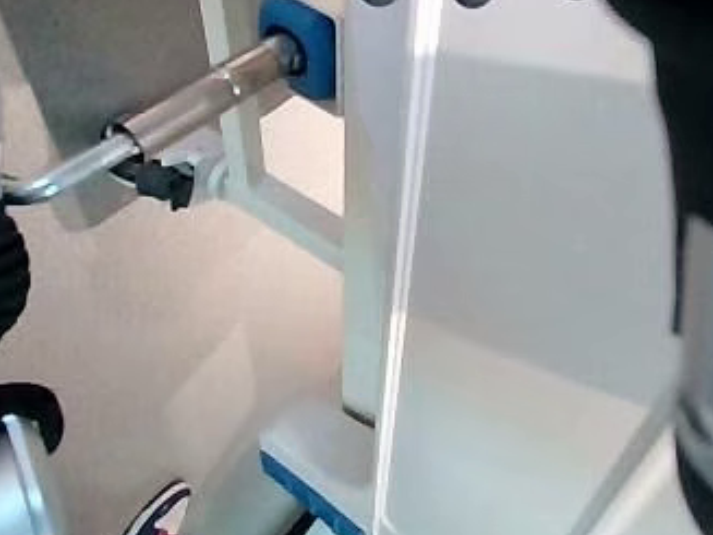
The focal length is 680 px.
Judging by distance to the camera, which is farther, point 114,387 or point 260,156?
point 114,387

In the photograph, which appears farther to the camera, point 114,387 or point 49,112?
point 114,387

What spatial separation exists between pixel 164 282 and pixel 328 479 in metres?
0.461

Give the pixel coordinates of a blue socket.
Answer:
[301,33]

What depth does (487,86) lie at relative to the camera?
19.3 centimetres

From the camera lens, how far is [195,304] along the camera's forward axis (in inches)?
36.32

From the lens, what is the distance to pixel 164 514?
111.6cm

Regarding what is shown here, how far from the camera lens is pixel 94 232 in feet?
2.489

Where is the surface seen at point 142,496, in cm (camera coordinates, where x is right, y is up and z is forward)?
(-29.9, -32.6, 105.8)

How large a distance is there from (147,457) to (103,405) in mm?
152

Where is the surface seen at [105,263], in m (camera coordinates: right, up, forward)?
(-0.267, 0.007, 0.789)

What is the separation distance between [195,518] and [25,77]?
31.69 inches

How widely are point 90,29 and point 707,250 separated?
67.3cm

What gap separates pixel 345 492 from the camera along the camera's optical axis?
0.468 metres

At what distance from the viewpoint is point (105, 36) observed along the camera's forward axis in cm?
65.6

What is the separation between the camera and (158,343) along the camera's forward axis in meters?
0.915

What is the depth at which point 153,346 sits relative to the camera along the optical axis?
2.981 ft
